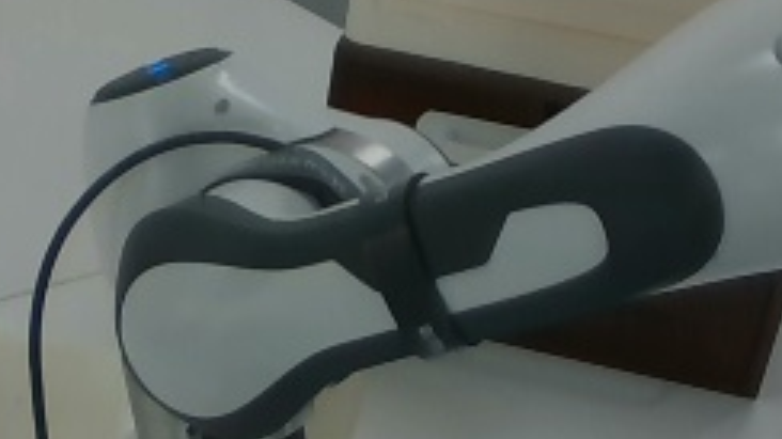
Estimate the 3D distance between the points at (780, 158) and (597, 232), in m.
0.064
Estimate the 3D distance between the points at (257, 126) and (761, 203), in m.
0.250
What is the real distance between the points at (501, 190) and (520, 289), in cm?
3.6
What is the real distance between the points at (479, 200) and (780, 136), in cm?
10.3
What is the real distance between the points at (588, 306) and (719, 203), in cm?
5.8
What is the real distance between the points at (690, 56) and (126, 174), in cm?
27.6
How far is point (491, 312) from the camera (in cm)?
70.2
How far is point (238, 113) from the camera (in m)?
0.843
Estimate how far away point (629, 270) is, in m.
0.673
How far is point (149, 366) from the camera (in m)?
0.774
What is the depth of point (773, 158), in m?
0.654
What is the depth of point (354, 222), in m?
0.715
